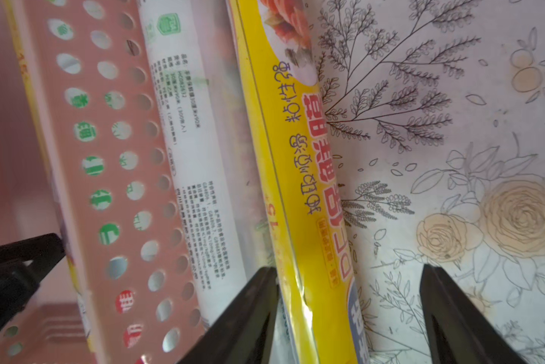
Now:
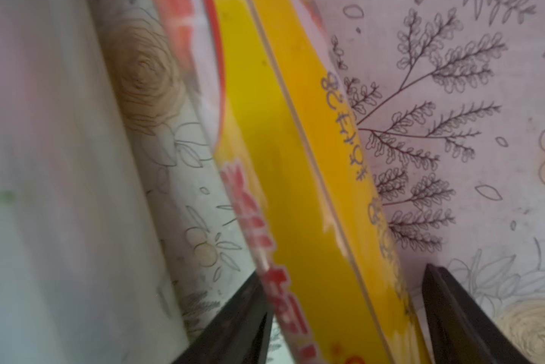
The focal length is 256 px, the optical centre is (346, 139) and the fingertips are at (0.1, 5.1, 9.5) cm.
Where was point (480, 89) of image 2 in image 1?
[465, 28]
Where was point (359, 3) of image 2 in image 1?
out of view
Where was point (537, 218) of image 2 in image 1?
[514, 117]
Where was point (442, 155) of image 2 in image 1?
[441, 75]
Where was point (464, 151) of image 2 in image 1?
[456, 71]
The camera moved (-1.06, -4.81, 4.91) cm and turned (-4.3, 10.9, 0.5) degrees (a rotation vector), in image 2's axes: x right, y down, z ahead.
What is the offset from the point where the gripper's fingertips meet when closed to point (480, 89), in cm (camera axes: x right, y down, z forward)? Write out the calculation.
Match in image 1: (465, 28)
Lens distortion: small, but non-square pixels can throw off triangulation
Depth ≈ 8.8 cm
Right of the camera = (x - centre x) * depth / focal length = (480 - 346) * 8.8 / 256 = 4.6 cm
Down from the camera = (y - centre y) * depth / focal length = (89 - 139) * 8.8 / 256 = -1.7 cm
Offset = (right, down, depth) - fingertips = (4.6, -1.7, 8.8) - (0.1, 5.1, 9.5) = (4.5, -6.8, -0.7) cm
Would closing now pinch that exact spot? no
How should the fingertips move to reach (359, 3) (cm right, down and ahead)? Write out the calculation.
Match in image 1: out of view, so can't triangulate
Depth ≈ 8.7 cm
Right of the camera ≈ 0.4 cm
Down from the camera ≈ -4.3 cm
Offset = (right, down, depth) - fingertips = (0.4, -4.3, 8.7) - (0.1, 5.1, 9.5) = (0.3, -9.4, -0.8) cm
Would closing now pinch that exact spot? no
